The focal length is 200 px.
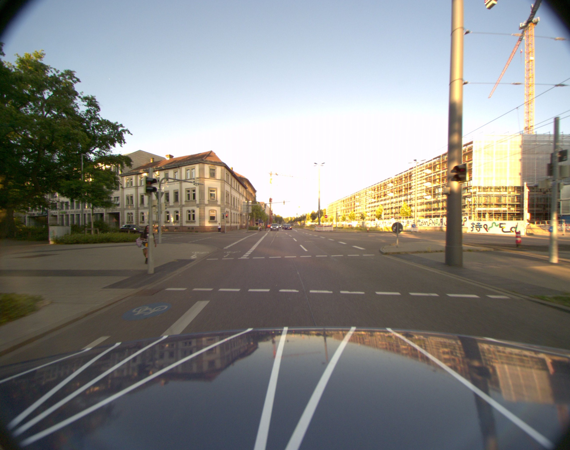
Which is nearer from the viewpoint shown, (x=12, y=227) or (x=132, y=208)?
(x=12, y=227)

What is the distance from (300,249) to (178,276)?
7.19m

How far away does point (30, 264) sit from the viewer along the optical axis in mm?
7938

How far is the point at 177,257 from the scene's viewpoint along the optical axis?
33.9ft

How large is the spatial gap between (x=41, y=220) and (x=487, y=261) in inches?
4232

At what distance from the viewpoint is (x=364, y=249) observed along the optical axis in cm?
1173

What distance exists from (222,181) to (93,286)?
3230 centimetres

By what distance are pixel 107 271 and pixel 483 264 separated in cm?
1338

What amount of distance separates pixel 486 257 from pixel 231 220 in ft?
125

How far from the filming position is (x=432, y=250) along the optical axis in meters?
9.81

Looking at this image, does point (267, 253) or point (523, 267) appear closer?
point (523, 267)

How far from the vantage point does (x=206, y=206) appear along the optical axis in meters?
34.5

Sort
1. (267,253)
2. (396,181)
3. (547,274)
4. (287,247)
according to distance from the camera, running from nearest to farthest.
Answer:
(547,274)
(267,253)
(287,247)
(396,181)

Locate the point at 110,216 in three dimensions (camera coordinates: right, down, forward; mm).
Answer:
(-41083, -2525, 46817)

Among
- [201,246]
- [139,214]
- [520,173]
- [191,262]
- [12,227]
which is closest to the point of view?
[191,262]

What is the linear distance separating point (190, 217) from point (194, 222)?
116 centimetres

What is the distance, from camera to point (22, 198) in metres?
22.3

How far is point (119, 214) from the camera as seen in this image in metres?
48.2

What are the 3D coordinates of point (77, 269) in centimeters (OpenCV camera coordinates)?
(-771, 155, 738)

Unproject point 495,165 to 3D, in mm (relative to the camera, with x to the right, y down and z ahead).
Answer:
(46930, -13920, 44831)

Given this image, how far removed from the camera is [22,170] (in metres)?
18.5

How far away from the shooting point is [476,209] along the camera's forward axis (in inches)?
1829

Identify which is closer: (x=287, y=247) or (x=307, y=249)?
(x=307, y=249)
